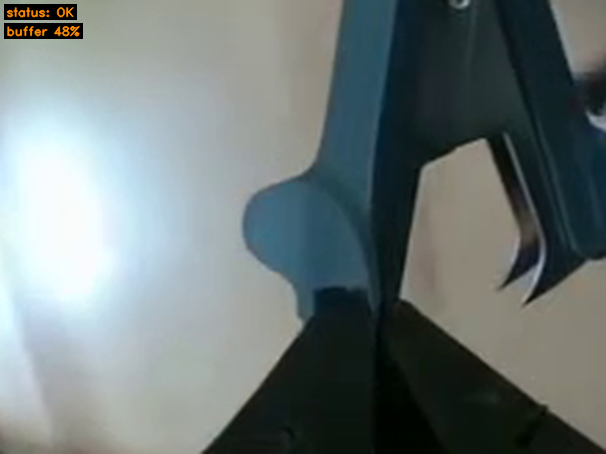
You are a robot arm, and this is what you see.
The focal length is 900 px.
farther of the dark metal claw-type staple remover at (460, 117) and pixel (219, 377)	pixel (219, 377)
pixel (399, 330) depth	0.097m
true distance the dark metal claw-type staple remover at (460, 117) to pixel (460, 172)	0.112m
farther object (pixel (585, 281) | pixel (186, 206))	pixel (186, 206)
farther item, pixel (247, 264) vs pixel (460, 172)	pixel (247, 264)
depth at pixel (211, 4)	0.250m
